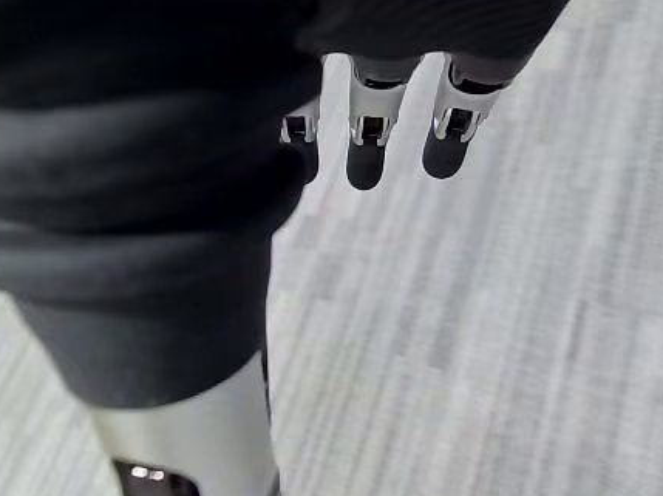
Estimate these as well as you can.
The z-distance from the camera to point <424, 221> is 744 millimetres.
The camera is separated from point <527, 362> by 617 millimetres.
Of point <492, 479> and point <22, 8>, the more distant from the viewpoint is point <492, 479>.
